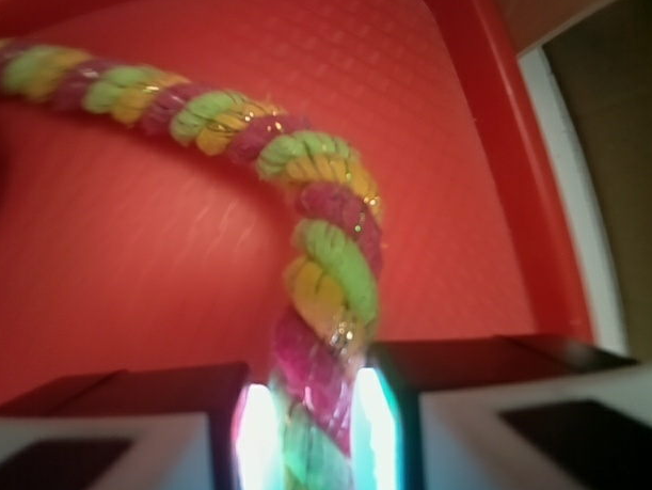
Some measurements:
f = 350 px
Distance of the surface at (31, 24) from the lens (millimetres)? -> Measured from the camera, the surface at (31, 24) is 101mm away.
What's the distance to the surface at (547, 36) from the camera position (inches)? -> From where the picture was taken, the surface at (547, 36) is about 4.9in away.
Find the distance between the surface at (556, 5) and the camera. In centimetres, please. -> The surface at (556, 5) appears at a camera distance of 11.5cm.
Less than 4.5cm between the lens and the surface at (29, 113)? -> No
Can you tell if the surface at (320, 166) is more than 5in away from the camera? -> No
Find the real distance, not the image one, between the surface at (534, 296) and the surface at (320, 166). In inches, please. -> The actual distance between the surface at (534, 296) and the surface at (320, 166) is close to 4.7in.
